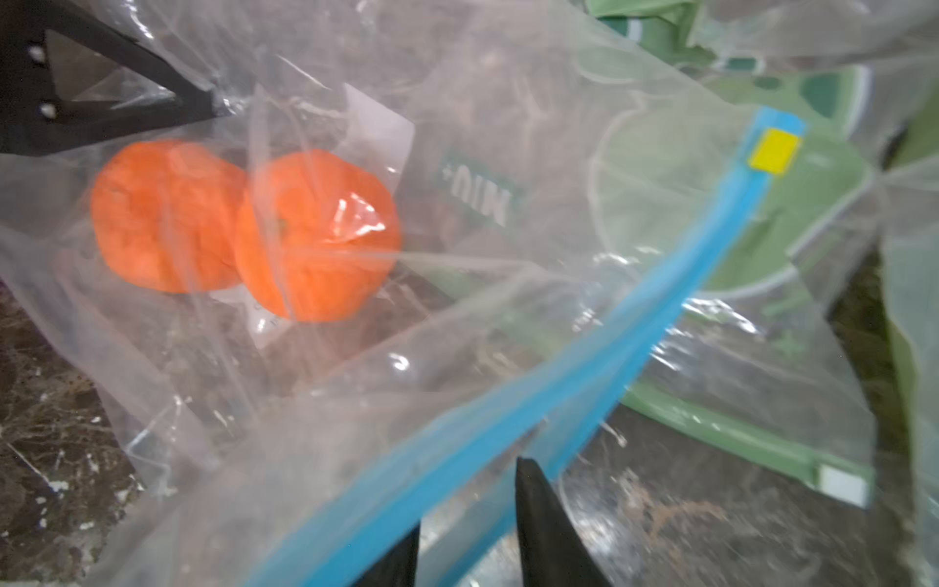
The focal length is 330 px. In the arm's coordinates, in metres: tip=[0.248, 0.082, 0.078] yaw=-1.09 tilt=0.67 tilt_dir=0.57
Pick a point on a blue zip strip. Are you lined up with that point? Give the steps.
Blue zip strip: at (369, 529)
Going straight down, the gripper lands at: (479, 431)
Gap right in the picture ~ -0.020 m
Gap up in the picture ~ -0.001 m
Picture right, in the arm's axes = (cos(yaw), sin(yaw)) = (cos(-1.09), sin(-1.09)) = (0.462, -0.887)
Picture up, in the arm's axes = (-sin(yaw), cos(yaw)) = (0.887, 0.462)
Move = gap right * picture right + gap up * picture up = -0.020 * (0.462, -0.887) + (-0.001) * (0.887, 0.462) = (-0.010, 0.017) m
New position = tip + move = (0.248, 0.082) + (-0.010, 0.017) = (0.238, 0.099) m
Length of the move = sqrt((-0.010)**2 + 0.017**2) = 0.01972 m
Lined up (within 0.02 m)? 0.01972 < 0.02, so yes
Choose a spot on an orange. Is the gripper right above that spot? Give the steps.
Orange: at (167, 192)
Going straight down, the gripper lands at: (479, 431)
Gap right in the picture ~ -0.137 m
Gap up in the picture ~ 0.099 m
Picture right, in the arm's axes = (cos(yaw), sin(yaw)) = (cos(-1.09), sin(-1.09)) = (0.462, -0.887)
Picture up, in the arm's axes = (-sin(yaw), cos(yaw)) = (0.887, 0.462)
Move = gap right * picture right + gap up * picture up = -0.137 * (0.462, -0.887) + 0.099 * (0.887, 0.462) = (0.025, 0.167) m
New position = tip + move = (0.248, 0.082) + (0.025, 0.167) = (0.273, 0.249) m
Length of the move = sqrt(0.025**2 + 0.167**2) = 0.169 m
Lined up (within 0.02 m)? 0.169 >= 0.02, so no
